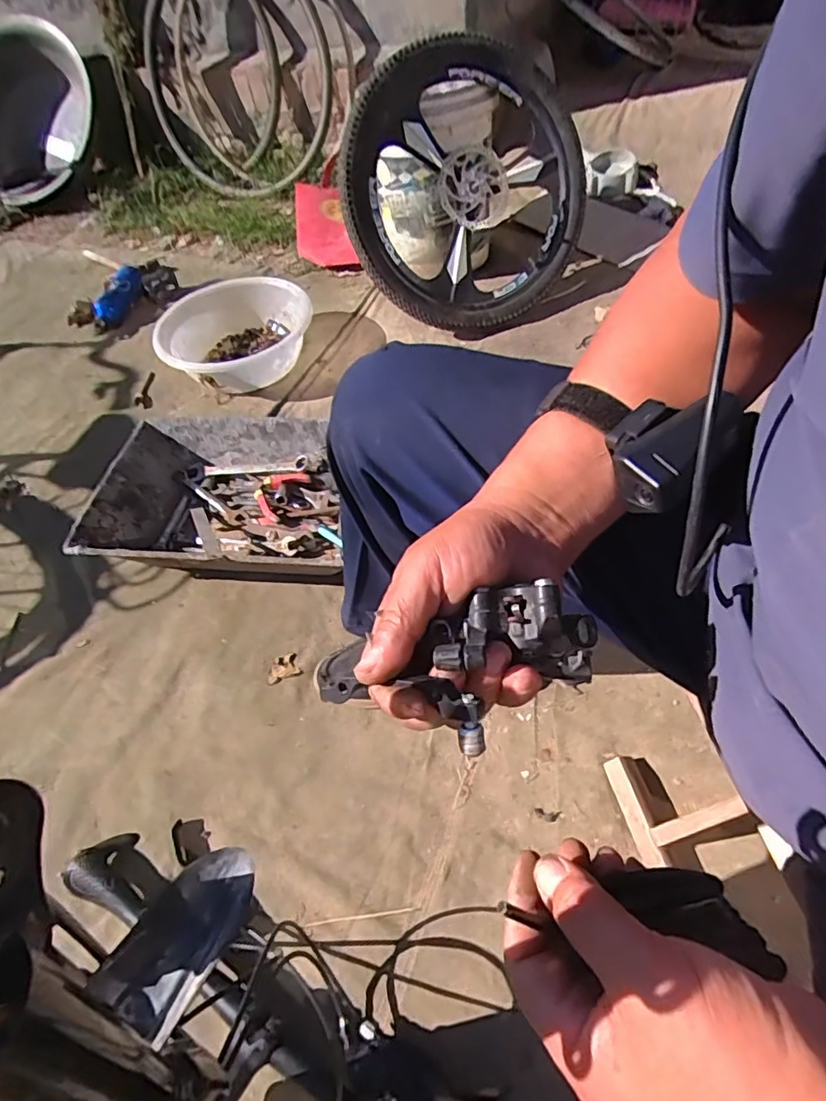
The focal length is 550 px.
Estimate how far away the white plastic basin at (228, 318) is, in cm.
122.9
